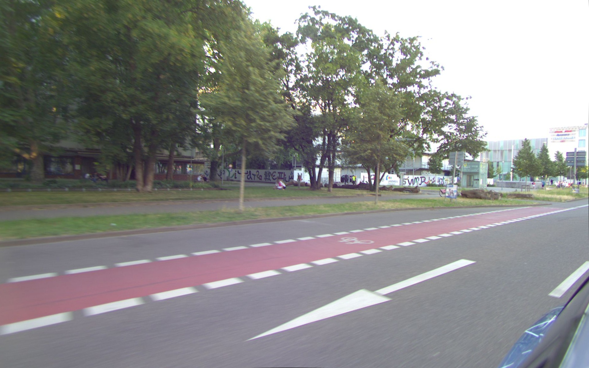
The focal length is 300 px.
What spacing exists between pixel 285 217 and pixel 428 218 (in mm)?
5873

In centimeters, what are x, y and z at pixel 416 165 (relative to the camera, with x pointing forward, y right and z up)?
(5947, 2450, 284)

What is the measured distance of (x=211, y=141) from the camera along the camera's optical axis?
15373 millimetres

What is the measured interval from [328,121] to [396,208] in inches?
307

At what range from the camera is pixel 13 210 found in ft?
36.0

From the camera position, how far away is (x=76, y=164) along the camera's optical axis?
41771mm

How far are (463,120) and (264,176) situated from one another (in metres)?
33.9

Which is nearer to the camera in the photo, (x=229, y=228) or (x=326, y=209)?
(x=229, y=228)

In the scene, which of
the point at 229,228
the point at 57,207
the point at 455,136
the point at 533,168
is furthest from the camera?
the point at 533,168

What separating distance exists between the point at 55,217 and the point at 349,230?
9.00 metres

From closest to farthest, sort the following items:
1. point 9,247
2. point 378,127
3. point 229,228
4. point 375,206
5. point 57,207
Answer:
1. point 9,247
2. point 229,228
3. point 57,207
4. point 375,206
5. point 378,127

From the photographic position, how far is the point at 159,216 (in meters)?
10.6

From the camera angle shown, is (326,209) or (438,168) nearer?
(326,209)

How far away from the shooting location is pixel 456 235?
8454 millimetres

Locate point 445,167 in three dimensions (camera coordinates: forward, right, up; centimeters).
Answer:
(6416, 3258, 268)

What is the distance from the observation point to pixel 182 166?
50.1 meters

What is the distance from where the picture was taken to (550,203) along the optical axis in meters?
21.9

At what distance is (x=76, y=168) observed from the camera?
41.8m

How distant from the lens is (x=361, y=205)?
53.8ft

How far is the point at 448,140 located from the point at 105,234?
2355 centimetres

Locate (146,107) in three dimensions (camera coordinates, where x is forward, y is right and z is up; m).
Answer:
(13.21, -6.24, 3.06)

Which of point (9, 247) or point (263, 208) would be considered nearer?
point (9, 247)

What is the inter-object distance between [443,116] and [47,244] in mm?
28149
